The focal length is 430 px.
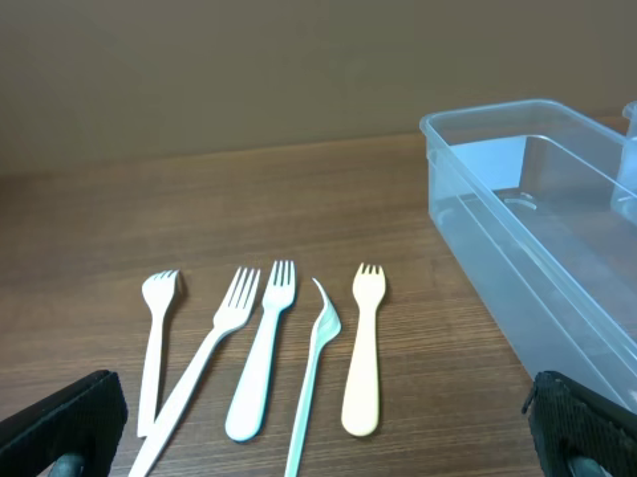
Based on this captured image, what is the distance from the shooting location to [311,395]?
27.8cm

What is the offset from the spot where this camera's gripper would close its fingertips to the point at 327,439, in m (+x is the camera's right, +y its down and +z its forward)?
(0.004, 0.085, 0.160)

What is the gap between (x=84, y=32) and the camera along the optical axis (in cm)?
52.6

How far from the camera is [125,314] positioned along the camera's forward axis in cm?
36.2

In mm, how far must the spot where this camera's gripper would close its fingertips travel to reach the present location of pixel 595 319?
153

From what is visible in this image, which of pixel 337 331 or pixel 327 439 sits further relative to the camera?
pixel 337 331

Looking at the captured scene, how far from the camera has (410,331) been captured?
12.42 inches

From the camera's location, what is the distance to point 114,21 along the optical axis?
0.519 metres

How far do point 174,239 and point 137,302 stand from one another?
93mm

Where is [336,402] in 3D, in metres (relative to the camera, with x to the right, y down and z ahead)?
(0.012, 0.105, 0.275)

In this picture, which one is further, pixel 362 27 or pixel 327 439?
pixel 362 27

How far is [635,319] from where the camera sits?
301 millimetres

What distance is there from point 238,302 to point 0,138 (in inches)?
19.32

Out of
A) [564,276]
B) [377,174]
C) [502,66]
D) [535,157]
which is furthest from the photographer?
[502,66]

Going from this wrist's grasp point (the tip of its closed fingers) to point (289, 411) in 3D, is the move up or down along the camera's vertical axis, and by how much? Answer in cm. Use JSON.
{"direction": "down", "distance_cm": 7.6}

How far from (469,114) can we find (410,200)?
10.9 cm

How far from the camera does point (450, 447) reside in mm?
243

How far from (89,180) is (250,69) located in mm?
262

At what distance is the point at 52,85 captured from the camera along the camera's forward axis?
563mm

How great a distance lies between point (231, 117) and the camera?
0.591 m

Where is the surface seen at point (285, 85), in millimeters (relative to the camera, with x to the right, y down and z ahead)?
(-43, -201, 567)

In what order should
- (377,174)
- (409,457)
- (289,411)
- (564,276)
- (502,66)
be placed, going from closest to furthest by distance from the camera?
(564,276) → (409,457) → (289,411) → (377,174) → (502,66)

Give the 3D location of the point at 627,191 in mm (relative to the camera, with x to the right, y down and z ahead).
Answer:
(243, -37, 330)

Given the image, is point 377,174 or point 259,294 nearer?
point 259,294

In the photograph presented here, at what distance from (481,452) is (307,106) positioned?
47.0 centimetres

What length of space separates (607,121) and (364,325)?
1.637 ft

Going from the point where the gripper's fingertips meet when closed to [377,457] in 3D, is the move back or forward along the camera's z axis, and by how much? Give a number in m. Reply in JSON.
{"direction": "forward", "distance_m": 0.148}
